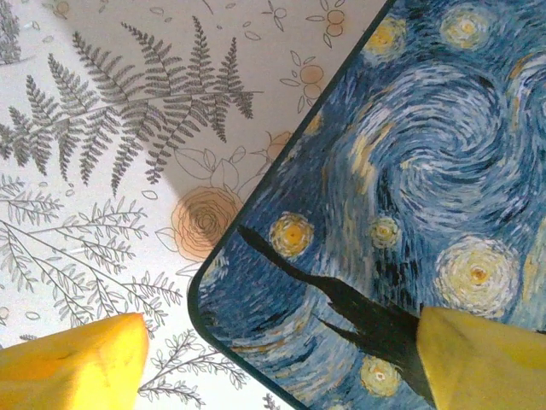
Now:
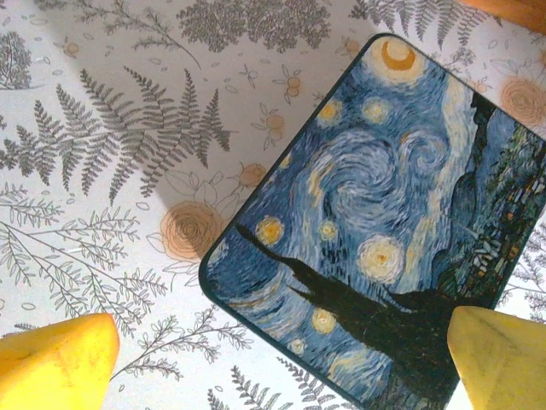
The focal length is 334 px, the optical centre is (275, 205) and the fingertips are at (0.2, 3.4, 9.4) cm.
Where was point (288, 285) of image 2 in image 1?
[322, 320]
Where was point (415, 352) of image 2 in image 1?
out of view
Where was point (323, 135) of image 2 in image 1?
[375, 77]
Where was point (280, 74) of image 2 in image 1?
[316, 8]
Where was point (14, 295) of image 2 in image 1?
[18, 303]
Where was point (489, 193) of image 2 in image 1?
out of view
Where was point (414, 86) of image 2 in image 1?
out of view
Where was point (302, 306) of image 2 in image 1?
[345, 352]
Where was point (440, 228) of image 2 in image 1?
out of view
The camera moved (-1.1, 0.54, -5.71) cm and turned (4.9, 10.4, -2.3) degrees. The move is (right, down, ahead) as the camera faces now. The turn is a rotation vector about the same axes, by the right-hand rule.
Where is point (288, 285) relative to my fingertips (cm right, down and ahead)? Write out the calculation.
Match in image 1: (322, 320)
Lens distortion: small
Corrected for the turn = (322, 320) rotated by (-4.9, -10.4, 2.3) degrees = (256, 353)
Parallax in y = 353 - 285 = 68 px
Pixels from centre = 353 - 205 = 148 px
Depth = (focal length × move down - pixels from centre × move ahead) / parallax = (334 × 0.54 - 148 × (-5.71)) / 68 = (180.36 - (-845.08)) / 68 = 1025.44 / 68 = 15.1 cm
Right of the camera = (x - centre x) × depth / focal length = (288 - 275) × 15.1 / 334 = 0.6 cm
Down from the camera = (y - centre y) × depth / focal length = (285 - 205) × 15.1 / 334 = 3.6 cm
Offset = (right, down, depth) - fingertips = (0.6, 3.6, 15.1) - (0.2, 3.4, 9.4) = (0.4, 0.2, 5.7) cm
Between the fingers? no
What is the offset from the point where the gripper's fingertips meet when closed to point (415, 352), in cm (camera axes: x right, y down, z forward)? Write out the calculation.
Match in image 1: out of view, so can't triangulate
Estimated depth ≈ 15.1 cm
Right of the camera = (x - centre x) × depth / focal length = (415 - 275) × 15.1 / 334 = 6.3 cm
Down from the camera = (y - centre y) × depth / focal length = (352 - 205) × 15.1 / 334 = 6.6 cm
Offset = (right, down, depth) - fingertips = (6.3, 6.6, 15.1) - (0.2, 3.4, 9.4) = (6.1, 3.2, 5.7) cm
Between the fingers? no
